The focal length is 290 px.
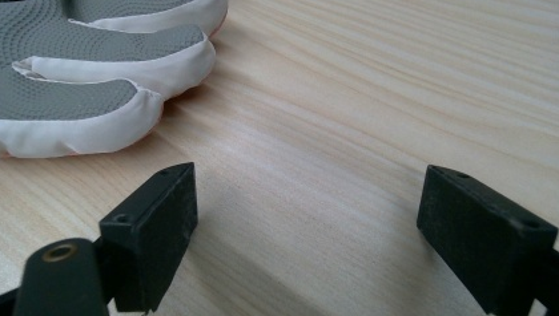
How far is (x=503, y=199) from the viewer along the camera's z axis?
0.07 m

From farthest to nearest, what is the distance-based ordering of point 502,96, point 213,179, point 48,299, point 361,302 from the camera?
point 502,96
point 213,179
point 361,302
point 48,299

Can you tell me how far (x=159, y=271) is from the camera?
64 mm

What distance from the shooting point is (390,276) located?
0.10 metres

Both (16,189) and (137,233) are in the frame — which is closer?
(137,233)

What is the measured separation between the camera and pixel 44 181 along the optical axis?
110 millimetres

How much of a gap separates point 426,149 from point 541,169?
0.04 m

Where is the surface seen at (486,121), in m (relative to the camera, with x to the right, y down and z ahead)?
(0.091, -0.016, 0.127)

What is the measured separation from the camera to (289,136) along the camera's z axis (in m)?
0.12

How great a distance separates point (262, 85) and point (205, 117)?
3.1cm

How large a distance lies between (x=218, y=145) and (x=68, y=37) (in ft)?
0.22

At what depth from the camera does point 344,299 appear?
9.2 centimetres

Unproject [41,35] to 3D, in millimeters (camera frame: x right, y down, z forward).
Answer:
(-87, -45, 105)

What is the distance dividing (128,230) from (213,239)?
4.8cm

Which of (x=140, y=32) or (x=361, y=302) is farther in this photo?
(x=140, y=32)

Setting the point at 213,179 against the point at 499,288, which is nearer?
the point at 499,288

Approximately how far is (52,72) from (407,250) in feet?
0.46

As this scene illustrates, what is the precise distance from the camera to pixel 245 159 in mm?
116

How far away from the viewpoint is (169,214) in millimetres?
69

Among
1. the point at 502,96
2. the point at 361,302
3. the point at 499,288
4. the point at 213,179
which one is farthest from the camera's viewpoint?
the point at 502,96

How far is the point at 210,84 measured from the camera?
0.445 feet

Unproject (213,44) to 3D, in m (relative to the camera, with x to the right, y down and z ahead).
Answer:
(-0.034, -0.059, 0.149)
